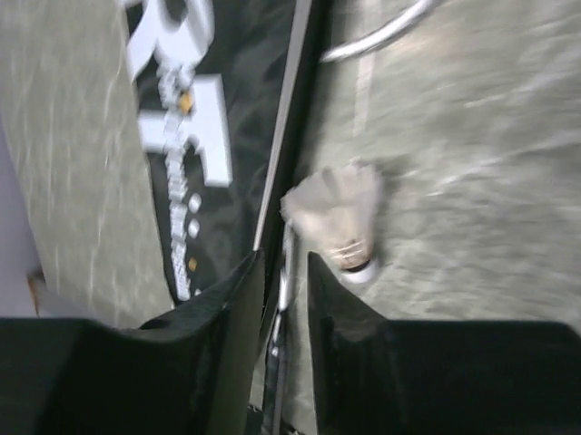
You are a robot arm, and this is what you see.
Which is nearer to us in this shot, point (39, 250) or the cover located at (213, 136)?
cover located at (213, 136)

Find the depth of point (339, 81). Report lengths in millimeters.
242

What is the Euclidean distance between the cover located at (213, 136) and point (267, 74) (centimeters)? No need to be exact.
7

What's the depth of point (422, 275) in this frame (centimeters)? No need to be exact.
26

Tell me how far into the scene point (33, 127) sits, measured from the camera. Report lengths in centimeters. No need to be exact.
45

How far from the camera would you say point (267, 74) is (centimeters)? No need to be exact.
24

